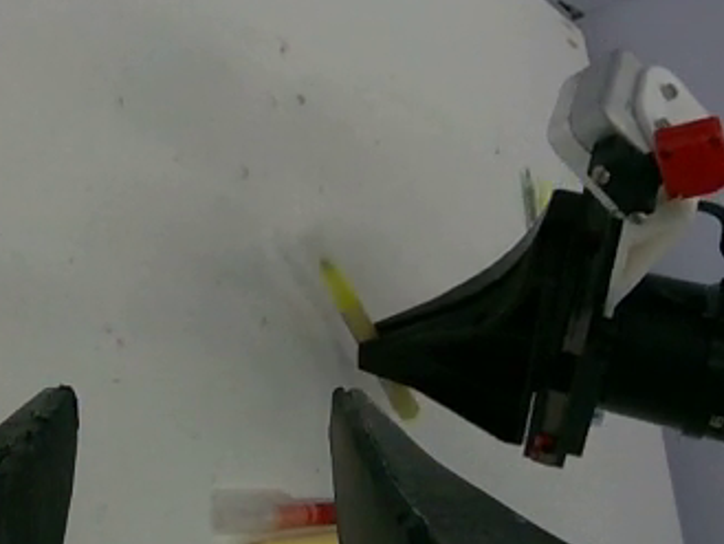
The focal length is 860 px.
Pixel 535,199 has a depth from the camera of 67.3cm.
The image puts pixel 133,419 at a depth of 29.9cm.
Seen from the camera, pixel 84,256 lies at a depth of 29.4cm.
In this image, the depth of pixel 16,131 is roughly 28.0cm.
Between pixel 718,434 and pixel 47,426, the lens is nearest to pixel 47,426.
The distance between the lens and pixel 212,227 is 35.5cm.
